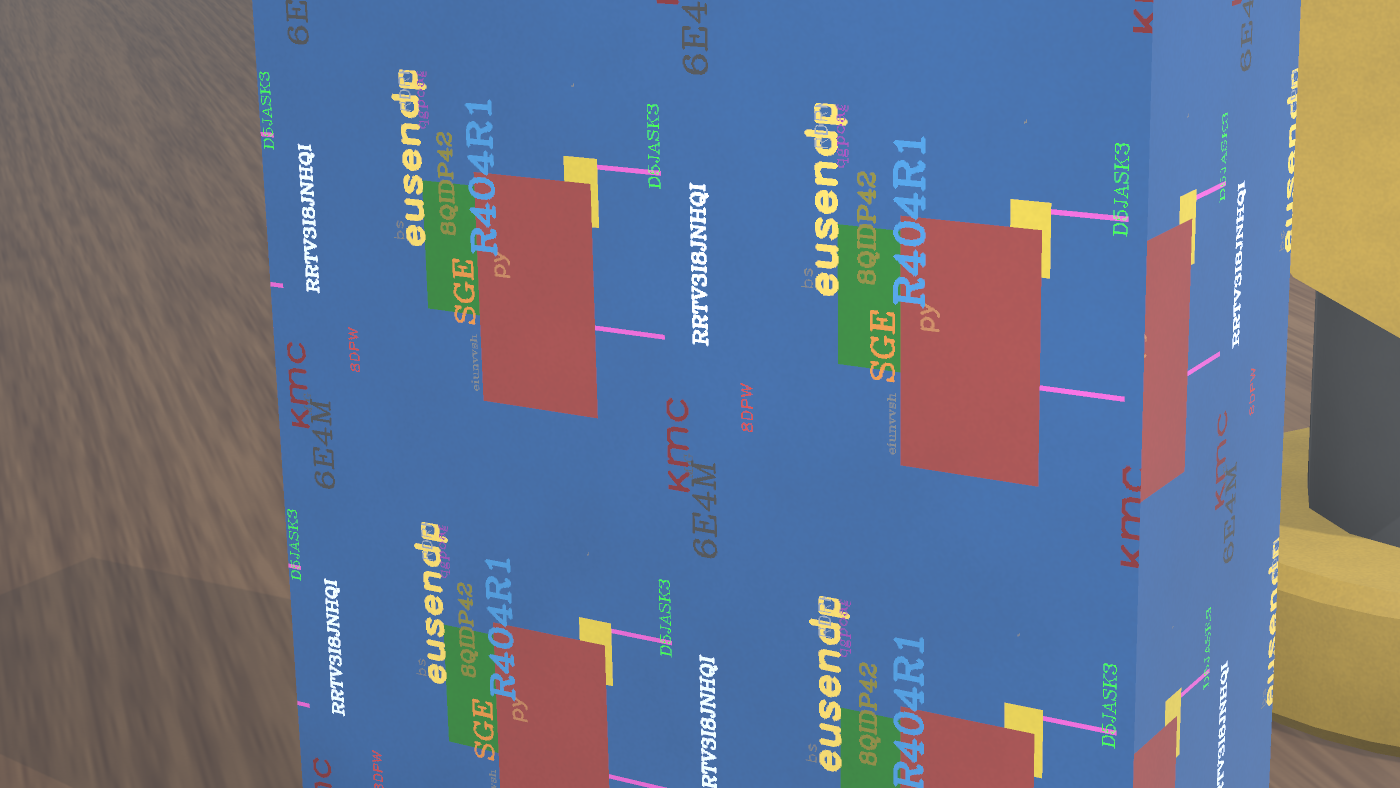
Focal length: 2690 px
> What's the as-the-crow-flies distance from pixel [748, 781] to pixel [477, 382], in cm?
approx. 7.9 centimeters
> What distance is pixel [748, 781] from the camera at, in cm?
approx. 43.4 centimeters
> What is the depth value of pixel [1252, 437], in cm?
approx. 42.3 centimeters
